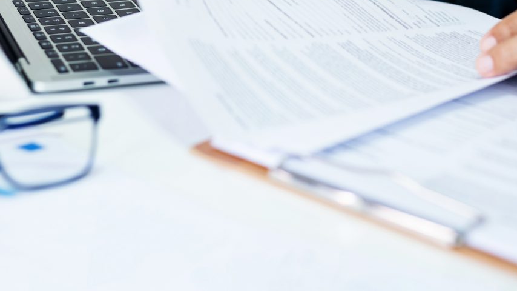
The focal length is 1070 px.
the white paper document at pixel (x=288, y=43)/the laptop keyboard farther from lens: The laptop keyboard
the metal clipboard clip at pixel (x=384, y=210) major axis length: 11 centimetres
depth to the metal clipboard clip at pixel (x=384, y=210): 56 centimetres
